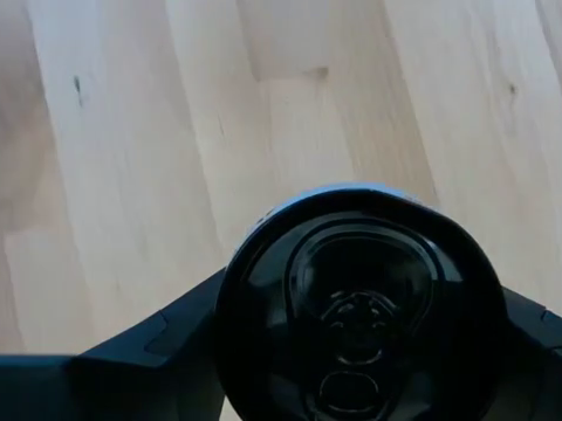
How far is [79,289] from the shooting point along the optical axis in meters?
0.25

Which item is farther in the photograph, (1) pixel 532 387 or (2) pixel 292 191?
(2) pixel 292 191

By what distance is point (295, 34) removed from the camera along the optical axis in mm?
249

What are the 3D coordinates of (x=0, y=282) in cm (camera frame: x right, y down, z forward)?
(-18.3, 4.7, 25.1)

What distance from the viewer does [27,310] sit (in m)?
0.25

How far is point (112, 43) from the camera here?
25.8 centimetres

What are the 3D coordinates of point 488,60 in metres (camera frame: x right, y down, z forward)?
(0.134, -0.097, 0.238)

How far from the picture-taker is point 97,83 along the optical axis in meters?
0.26

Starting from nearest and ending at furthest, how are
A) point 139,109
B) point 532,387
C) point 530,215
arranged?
1. point 532,387
2. point 530,215
3. point 139,109

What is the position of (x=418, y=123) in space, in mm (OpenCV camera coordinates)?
(88, -55, 238)

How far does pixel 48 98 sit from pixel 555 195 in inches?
13.19

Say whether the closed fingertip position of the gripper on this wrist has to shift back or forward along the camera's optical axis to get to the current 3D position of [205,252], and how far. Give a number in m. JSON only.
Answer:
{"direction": "forward", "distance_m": 0.133}

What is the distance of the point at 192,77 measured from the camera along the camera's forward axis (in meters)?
0.25

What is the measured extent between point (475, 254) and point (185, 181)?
20.4 cm

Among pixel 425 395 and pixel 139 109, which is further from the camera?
pixel 139 109

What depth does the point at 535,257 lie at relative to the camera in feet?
0.74

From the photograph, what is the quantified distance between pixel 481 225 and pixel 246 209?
147 millimetres

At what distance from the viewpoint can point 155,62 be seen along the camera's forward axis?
255 mm

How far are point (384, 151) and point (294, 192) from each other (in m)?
0.06

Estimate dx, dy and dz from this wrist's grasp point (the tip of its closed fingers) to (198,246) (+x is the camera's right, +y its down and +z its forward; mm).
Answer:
(-66, 3, 134)

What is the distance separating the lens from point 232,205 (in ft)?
0.80

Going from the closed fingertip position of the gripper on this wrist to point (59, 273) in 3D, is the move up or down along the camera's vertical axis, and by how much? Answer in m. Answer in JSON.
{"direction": "down", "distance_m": 0.020}

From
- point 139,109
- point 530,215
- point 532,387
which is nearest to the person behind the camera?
point 532,387

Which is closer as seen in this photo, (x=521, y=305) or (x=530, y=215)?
(x=521, y=305)

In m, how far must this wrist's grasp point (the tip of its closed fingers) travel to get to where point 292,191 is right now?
0.14

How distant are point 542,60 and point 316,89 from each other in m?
0.15

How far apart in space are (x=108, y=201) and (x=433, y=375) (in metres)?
0.23
